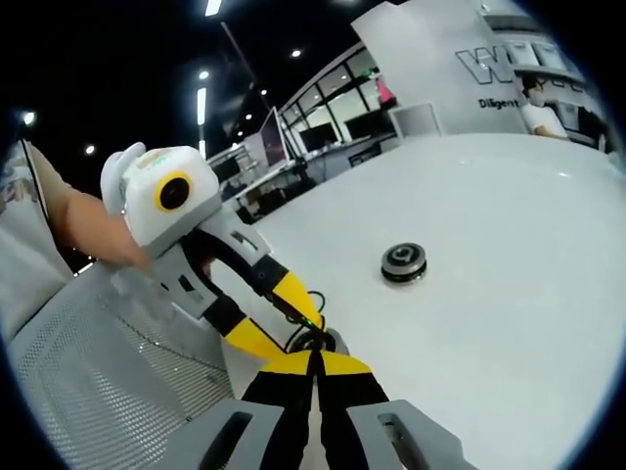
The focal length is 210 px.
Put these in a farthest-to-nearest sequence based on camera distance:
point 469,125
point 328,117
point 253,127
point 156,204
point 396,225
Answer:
point 253,127
point 328,117
point 469,125
point 396,225
point 156,204

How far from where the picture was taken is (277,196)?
3.084m

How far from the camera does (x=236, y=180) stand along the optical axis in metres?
3.373

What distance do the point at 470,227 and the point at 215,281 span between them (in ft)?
1.345

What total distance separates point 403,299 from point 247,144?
507.0cm

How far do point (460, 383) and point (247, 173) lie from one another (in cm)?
446.1

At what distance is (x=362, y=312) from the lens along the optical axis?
16.5 centimetres

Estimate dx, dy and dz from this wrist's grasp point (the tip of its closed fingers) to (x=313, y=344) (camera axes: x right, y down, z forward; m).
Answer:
(-0.005, 0.003, 0.004)

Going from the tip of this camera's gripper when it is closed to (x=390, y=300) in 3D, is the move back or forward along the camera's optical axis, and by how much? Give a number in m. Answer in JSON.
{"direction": "forward", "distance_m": 0.037}

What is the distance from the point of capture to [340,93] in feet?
9.695

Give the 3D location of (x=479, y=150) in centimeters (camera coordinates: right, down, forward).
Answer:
(48.1, -28.7, 41.1)

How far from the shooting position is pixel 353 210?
370 millimetres

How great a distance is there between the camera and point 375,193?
1.332 ft

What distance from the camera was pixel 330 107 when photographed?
329.3 cm

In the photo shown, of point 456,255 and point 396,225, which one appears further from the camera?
point 396,225

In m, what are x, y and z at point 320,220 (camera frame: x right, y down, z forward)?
(0.009, -0.053, 0.392)

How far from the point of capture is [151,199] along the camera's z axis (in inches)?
3.71

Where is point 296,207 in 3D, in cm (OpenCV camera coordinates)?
(-5.1, -11.4, 56.3)

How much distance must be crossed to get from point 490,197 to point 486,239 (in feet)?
0.378

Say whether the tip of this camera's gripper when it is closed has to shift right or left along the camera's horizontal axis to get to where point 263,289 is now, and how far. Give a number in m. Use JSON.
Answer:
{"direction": "left", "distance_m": 0.039}

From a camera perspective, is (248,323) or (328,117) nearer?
(248,323)

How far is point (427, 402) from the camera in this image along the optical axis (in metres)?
0.080

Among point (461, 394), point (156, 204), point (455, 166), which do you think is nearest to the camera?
point (461, 394)

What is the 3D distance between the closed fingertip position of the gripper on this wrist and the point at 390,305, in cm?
6.7

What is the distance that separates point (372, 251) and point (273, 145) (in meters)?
0.753

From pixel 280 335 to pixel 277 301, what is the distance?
0.207 ft

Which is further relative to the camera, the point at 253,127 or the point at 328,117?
the point at 253,127
